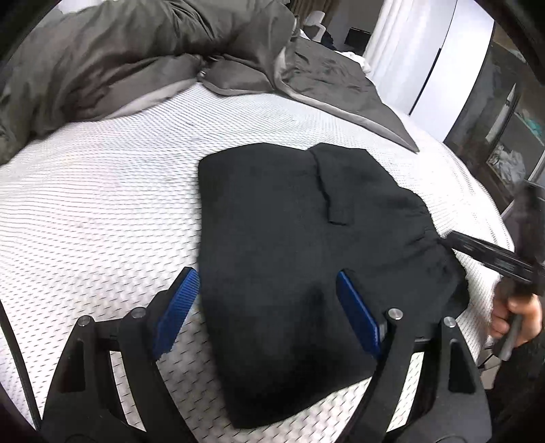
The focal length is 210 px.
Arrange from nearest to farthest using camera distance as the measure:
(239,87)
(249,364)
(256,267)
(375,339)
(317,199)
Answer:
(375,339) < (249,364) < (256,267) < (317,199) < (239,87)

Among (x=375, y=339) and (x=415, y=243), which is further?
(x=415, y=243)

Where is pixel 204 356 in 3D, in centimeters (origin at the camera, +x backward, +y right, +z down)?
(-13.0, -4.8, 10.6)

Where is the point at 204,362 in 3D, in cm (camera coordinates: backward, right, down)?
(-12.7, -4.8, 10.9)

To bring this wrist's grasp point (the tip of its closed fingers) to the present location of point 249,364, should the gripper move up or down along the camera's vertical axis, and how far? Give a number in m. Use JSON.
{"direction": "down", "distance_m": 0.060}

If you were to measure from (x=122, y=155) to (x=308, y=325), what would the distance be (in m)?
0.33

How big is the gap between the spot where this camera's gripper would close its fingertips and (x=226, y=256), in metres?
0.04

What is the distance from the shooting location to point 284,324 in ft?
0.42

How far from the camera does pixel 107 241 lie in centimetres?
17.0

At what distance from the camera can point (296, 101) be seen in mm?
571

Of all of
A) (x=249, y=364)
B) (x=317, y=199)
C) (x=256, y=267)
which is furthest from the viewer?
(x=317, y=199)

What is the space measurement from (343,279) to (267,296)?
0.194ft

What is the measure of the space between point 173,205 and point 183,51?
21.21 inches

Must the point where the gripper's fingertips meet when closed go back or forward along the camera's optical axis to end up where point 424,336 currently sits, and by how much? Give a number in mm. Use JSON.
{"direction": "back", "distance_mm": 74}

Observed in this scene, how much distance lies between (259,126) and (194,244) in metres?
0.29

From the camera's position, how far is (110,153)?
0.834ft

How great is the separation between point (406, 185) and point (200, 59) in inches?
26.69

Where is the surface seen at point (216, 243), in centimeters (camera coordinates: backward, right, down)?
(-16.7, -4.1, 2.0)

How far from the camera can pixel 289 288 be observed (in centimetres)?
14.7

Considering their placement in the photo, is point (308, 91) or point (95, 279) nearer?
point (95, 279)

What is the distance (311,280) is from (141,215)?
18.6 centimetres

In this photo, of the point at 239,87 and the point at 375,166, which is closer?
the point at 375,166

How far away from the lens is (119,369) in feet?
0.33

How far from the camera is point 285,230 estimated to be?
18.1 cm

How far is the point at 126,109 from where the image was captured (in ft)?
1.15

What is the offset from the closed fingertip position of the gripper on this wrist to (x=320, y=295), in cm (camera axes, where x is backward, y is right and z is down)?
(-1.4, 4.0, 2.2)

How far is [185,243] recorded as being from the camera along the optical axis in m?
0.19
